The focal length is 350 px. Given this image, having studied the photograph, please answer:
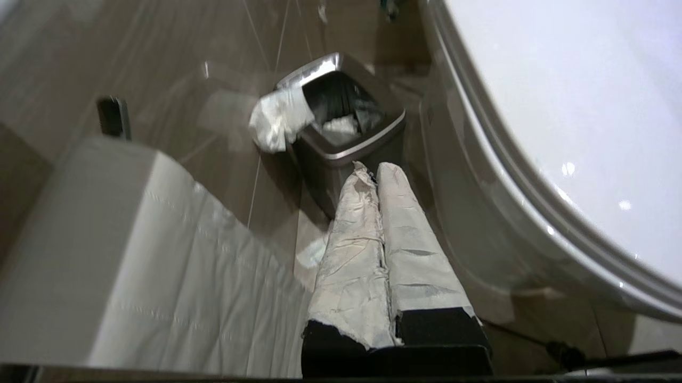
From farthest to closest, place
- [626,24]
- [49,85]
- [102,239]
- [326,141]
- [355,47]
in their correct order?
[355,47] → [326,141] → [626,24] → [49,85] → [102,239]

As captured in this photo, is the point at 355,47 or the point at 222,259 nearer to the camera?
the point at 222,259

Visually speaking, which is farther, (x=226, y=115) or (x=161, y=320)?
(x=226, y=115)

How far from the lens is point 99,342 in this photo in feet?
0.49

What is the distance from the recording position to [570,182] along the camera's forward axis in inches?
12.65

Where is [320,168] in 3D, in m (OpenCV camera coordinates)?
(-0.036, -0.052, 0.606)

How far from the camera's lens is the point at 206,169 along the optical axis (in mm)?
418

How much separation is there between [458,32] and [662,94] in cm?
22.5

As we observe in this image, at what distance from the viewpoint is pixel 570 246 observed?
0.33 m

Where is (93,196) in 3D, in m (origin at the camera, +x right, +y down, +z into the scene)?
(-0.117, -0.001, 0.163)

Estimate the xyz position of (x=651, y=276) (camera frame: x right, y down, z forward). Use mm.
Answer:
(258, 65, 287)

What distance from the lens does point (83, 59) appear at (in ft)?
0.80

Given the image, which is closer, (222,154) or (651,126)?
(651,126)

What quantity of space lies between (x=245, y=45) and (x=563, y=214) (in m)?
0.48

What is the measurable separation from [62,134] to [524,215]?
1.315 ft

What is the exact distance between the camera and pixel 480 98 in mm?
400

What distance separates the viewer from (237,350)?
26.6 cm

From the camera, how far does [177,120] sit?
35.4 centimetres

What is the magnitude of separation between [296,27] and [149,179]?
0.79m

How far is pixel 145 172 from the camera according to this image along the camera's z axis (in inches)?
6.91

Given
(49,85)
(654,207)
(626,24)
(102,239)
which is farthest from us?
(626,24)

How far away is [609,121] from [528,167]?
0.10 m

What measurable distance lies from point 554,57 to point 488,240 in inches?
11.56
